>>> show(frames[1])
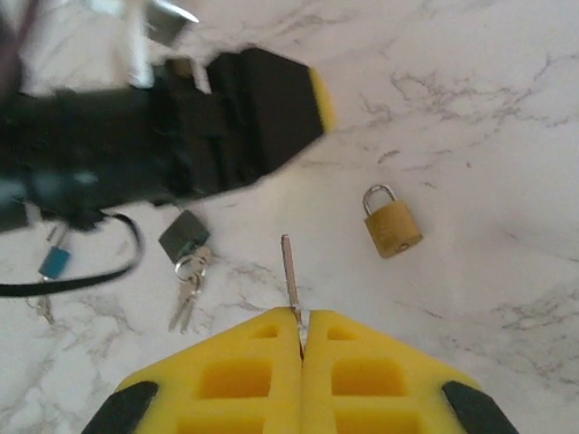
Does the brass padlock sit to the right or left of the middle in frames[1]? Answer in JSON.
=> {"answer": "right"}
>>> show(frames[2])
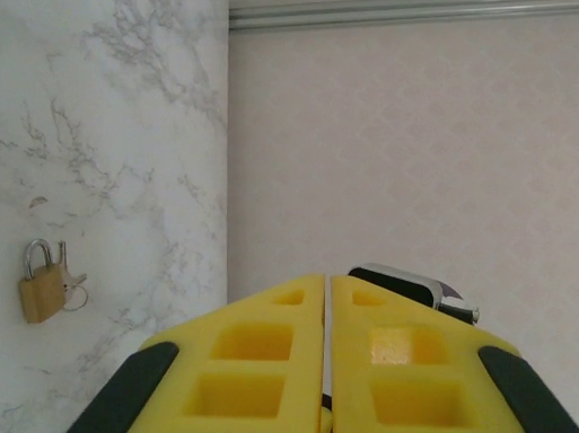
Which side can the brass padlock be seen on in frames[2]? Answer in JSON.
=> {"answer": "left"}
